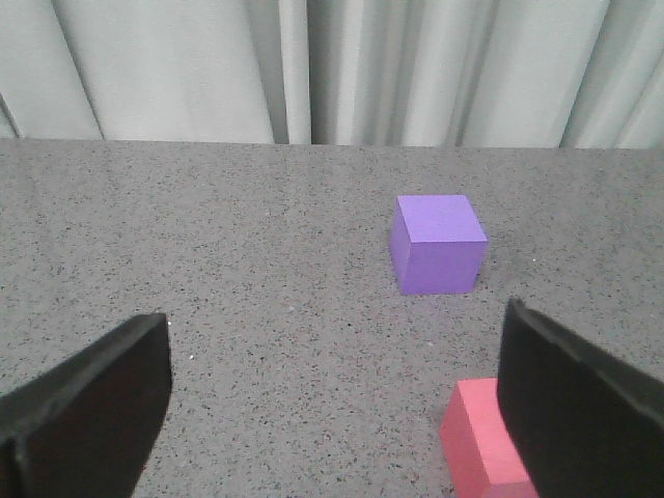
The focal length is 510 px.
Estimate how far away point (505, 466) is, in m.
0.260
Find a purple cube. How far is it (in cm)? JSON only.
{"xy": [439, 243], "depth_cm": 39.3}
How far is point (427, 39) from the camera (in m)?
0.552
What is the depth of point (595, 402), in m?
0.077
